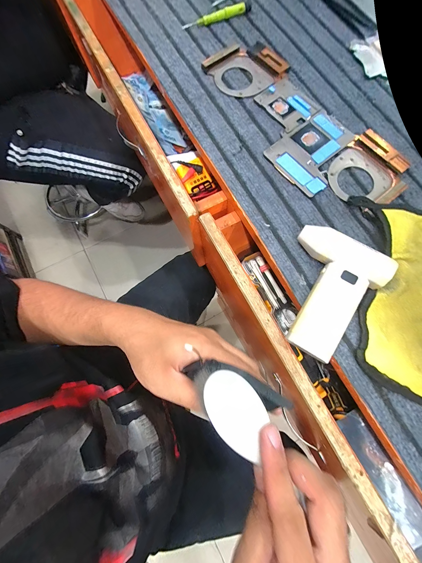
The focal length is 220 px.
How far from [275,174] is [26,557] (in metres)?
0.435

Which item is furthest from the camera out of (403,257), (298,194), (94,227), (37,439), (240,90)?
(94,227)

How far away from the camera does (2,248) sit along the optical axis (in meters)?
0.987

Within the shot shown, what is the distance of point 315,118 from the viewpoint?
0.330 metres

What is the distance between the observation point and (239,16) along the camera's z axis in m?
0.399

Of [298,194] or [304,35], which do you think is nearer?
[298,194]

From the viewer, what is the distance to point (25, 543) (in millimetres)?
153

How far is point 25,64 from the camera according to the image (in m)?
0.750

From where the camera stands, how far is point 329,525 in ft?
0.426

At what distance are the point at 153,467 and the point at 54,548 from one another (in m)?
0.118

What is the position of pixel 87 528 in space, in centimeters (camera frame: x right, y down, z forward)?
(-10.9, 21.9, 19.1)

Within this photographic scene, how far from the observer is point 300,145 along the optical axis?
1.051ft

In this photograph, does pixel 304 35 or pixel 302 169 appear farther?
pixel 304 35

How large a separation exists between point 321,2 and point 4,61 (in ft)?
2.987

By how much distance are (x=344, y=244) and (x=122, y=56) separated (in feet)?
2.507

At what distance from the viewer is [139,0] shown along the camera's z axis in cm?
42.4

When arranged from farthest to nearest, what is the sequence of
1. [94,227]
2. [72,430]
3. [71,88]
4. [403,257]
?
[94,227], [71,88], [403,257], [72,430]

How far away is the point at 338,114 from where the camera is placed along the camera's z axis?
33.7 centimetres

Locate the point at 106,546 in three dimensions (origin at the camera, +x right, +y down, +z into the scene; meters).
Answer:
(-0.104, 0.266, 0.216)

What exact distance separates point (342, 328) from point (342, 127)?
29.5 centimetres

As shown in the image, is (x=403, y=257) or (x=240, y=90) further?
(x=240, y=90)

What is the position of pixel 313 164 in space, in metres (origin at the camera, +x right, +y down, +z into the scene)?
(0.142, -0.161, 0.309)

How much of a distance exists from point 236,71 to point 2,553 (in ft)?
1.929
